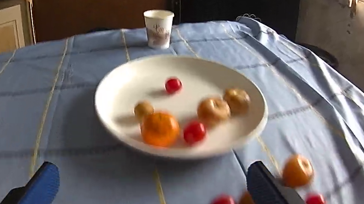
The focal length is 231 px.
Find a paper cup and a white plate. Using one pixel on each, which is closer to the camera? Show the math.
Paper cup: pixel (158, 28), depth ~ 52.4 cm
White plate: pixel (133, 86), depth ~ 39.8 cm
Depths: 39.8 < 52.4
Closer: white plate
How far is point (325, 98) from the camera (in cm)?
36.1
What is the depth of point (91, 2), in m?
1.21
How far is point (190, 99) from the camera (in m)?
0.38
